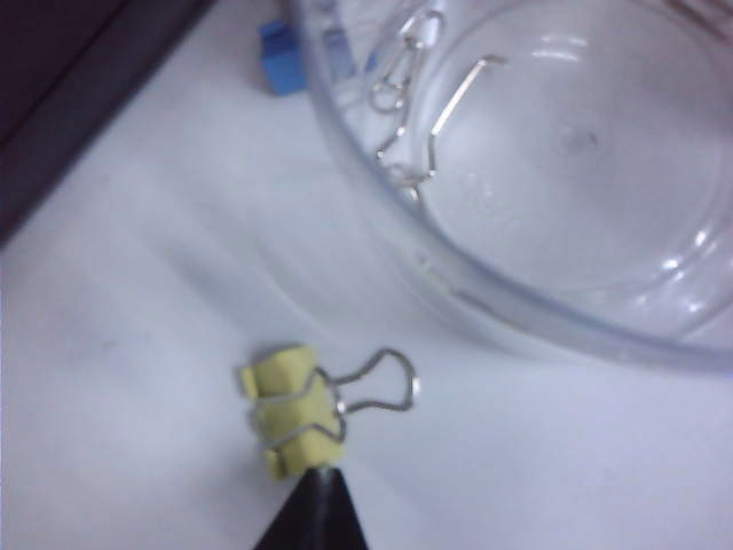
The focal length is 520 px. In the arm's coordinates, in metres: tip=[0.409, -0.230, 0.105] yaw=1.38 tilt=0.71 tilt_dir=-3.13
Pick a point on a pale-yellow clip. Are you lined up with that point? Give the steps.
Pale-yellow clip: pixel (296, 408)
Spot straight below the gripper: (351, 464)
Gap right in the picture: about -0.013 m
Gap up in the picture: about 0.013 m
Picture right, in the arm's axes = (cos(yaw), sin(yaw)) = (cos(1.38), sin(1.38)) = (0.190, 0.982)
Picture up, in the arm's axes = (-sin(yaw), cos(yaw)) = (-0.982, 0.190)
Move = gap right * picture right + gap up * picture up = -0.013 * (0.190, 0.982) + 0.013 * (-0.982, 0.190) = (-0.015, -0.010) m
New position = tip + move = (0.409, -0.230) + (-0.015, -0.010) = (0.394, -0.240) m
Distance to move = sqrt((-0.015)^2 + (-0.010)^2) = 0.018 m
Lined up (within 0.02 m)? 0.018 < 0.02, so yes
